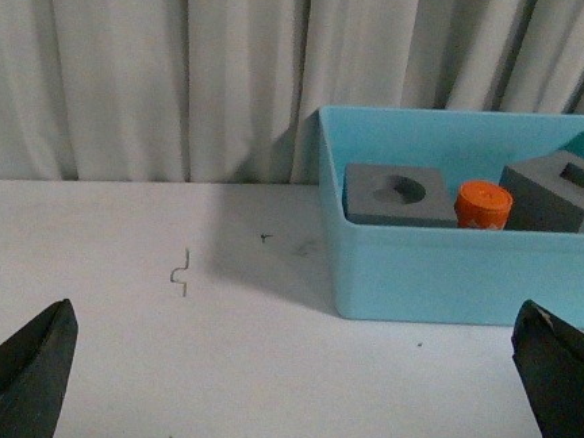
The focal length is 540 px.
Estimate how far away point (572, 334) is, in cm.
8.7
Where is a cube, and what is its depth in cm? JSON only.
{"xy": [561, 191], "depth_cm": 49.3}
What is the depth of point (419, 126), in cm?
60.1
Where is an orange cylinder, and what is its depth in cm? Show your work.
Location: (483, 204)
Edges: (456, 203), (511, 206)
Span in pixels = √((511 - 456)² + (206 - 203)²) = 55 px
True span ≈ 4.6 cm
Depth = focal length × true span / span in pixels = 540 × 4.6 / 55 = 45.2 cm
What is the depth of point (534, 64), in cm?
57.2
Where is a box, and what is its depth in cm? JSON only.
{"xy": [392, 272], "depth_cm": 43.0}
